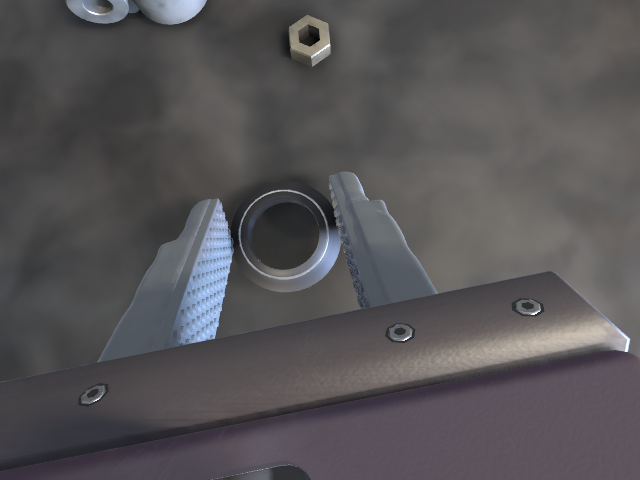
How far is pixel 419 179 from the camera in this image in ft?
0.690

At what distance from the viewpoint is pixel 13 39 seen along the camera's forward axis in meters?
0.226

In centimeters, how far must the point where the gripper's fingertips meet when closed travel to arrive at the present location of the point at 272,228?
2.7

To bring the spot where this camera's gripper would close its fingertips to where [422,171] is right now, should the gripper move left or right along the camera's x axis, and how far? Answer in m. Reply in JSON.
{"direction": "right", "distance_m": 0.067}

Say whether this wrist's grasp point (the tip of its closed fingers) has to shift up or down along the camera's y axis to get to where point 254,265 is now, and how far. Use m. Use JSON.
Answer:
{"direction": "down", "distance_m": 0.023}

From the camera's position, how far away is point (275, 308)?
8.11 inches

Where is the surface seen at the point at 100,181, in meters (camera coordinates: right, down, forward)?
(-0.110, -0.029, 0.216)

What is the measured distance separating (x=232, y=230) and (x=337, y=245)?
0.152ft

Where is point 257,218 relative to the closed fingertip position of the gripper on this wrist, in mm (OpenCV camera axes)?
(-12, 2, 13)

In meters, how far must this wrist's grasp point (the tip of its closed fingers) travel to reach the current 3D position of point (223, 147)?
0.056

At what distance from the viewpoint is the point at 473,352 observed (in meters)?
0.062

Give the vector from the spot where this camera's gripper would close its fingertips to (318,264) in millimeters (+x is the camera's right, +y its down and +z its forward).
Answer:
(17, 22, -3)

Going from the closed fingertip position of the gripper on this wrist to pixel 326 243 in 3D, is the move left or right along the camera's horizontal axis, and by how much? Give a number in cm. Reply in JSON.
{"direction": "right", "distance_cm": 2.0}

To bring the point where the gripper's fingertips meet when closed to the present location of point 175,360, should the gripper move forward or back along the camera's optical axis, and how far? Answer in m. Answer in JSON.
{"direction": "back", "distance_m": 0.111}

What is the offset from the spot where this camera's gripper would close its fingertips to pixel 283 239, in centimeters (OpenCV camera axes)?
(-0.1, 1.2, 2.5)

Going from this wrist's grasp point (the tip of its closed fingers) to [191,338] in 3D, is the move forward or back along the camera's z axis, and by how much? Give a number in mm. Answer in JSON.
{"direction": "back", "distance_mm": 71}

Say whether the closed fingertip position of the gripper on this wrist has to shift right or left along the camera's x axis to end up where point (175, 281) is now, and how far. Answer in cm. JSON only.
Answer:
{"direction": "left", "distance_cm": 2.3}

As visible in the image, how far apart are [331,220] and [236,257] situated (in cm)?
4.4

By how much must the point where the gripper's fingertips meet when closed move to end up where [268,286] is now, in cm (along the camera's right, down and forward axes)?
(-0.5, 3.2, 0.1)

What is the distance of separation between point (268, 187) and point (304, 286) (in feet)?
0.151
